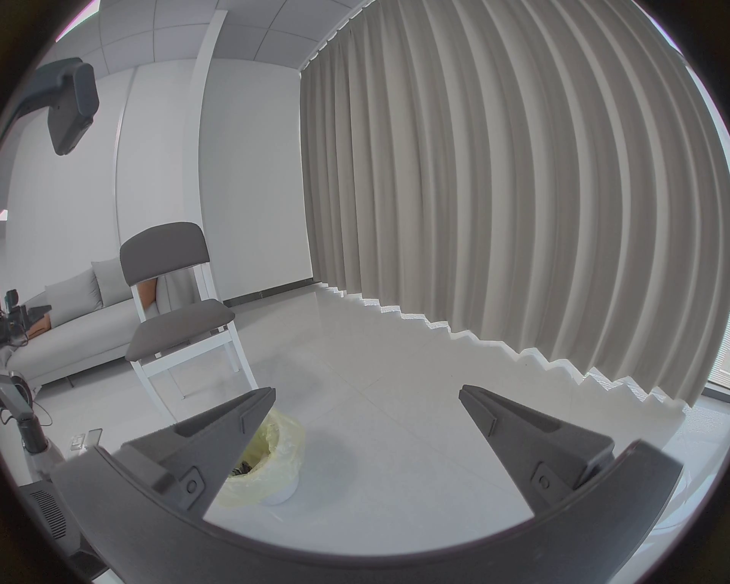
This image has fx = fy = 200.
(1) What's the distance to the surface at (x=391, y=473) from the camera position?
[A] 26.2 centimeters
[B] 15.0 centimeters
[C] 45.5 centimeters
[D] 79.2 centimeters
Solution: C
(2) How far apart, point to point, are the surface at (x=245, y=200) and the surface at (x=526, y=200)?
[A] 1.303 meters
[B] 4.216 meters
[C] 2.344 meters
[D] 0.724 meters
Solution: C
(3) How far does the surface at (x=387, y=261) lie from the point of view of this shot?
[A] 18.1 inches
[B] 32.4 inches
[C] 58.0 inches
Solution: C
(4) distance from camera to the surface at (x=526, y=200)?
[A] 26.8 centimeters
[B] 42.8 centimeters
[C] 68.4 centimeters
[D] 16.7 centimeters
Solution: C
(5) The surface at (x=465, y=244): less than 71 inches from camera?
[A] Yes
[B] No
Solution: A
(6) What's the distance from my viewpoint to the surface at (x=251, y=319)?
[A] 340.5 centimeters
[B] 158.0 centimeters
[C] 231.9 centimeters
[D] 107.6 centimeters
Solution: B
